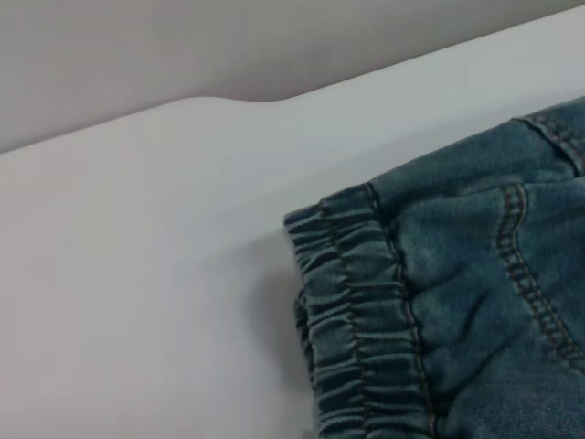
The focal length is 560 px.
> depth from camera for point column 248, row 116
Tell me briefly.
The estimated depth of point column 248, row 116 from the camera is 0.300 m.
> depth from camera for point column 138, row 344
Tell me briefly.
The estimated depth of point column 138, row 344 from the camera is 0.234 m.
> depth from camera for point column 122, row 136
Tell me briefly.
The estimated depth of point column 122, row 136 from the camera is 0.298 m.
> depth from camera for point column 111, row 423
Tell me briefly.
The estimated depth of point column 111, row 423 from the camera is 0.219 m.
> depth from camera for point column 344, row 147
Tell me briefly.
The estimated depth of point column 344, row 147 from the camera is 0.280 m.
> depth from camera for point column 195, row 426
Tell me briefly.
The estimated depth of point column 195, row 426 from the camera is 0.215 m.
